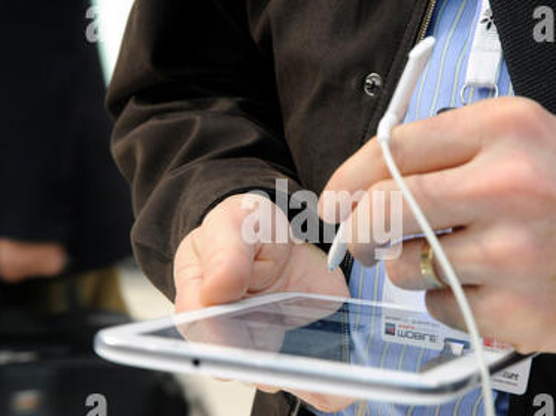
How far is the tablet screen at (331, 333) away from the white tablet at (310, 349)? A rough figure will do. Approximately 43 mm.
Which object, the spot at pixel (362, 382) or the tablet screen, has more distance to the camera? The tablet screen.
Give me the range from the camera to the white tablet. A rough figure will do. Approximately 413 mm.
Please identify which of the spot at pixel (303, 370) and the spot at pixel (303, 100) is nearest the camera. The spot at pixel (303, 370).
